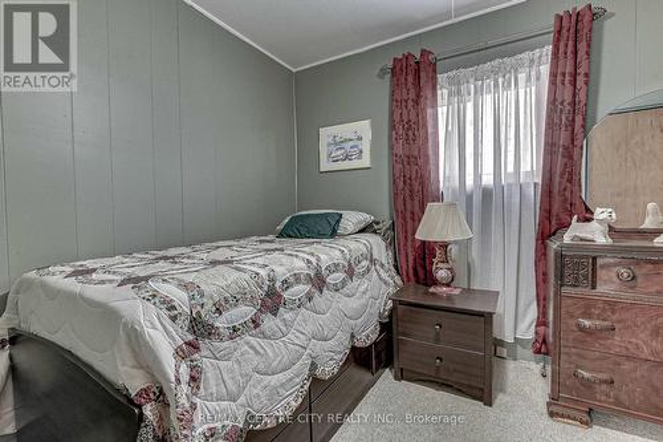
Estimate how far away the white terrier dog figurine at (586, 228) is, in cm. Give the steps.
Edge pixels: (563, 239), (612, 240)
Actual size ≈ 25.0 cm
Size in pixels = √((612 - 563)² + (240 - 239)²) = 49 px
Focal length ≈ 300 px
Distance from the camera = focal length · actual size / size in pixels = 300 · 25.0 / 49 = 153.1 cm
